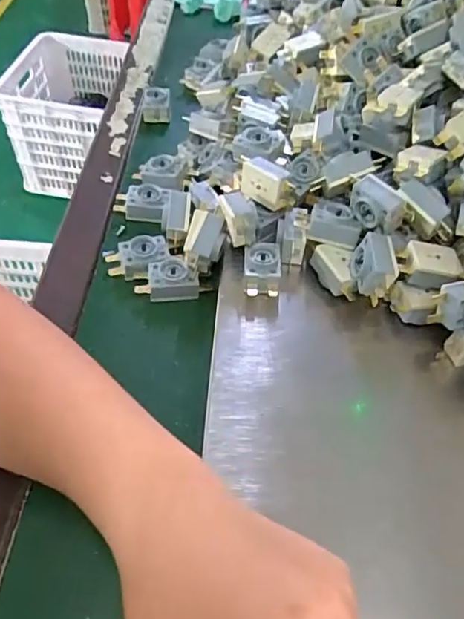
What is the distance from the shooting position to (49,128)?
1553 mm

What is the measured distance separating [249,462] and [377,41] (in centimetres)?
40.8

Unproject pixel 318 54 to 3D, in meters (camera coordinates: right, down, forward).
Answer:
(0.084, -0.246, 0.520)

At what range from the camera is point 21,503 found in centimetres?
30.6

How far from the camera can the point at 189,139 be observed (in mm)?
511

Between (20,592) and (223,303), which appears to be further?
(223,303)

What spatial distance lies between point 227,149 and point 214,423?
0.803 feet

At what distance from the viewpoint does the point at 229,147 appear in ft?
1.49

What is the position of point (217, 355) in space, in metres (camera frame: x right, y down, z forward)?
(-0.009, 0.030, 0.352)

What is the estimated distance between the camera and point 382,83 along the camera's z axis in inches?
17.77

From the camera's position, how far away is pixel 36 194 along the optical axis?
1.79 metres

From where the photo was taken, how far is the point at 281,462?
0.31m

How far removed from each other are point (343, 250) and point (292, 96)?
0.19m

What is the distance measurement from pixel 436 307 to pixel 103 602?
10.34 inches

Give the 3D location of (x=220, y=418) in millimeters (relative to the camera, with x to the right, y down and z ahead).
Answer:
(-7, 67, 322)

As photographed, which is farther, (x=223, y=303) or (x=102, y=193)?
(x=102, y=193)

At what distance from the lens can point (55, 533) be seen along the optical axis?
29.7cm

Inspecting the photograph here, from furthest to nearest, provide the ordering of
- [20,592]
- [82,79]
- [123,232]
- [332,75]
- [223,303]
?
[82,79] → [332,75] → [123,232] → [223,303] → [20,592]

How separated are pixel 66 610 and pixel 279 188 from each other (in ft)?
0.97

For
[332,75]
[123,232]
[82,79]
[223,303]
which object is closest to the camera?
[223,303]

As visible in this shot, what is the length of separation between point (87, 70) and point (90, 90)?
0.225 feet

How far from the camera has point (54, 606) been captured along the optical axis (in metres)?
0.28

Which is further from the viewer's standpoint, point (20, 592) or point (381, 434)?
point (381, 434)
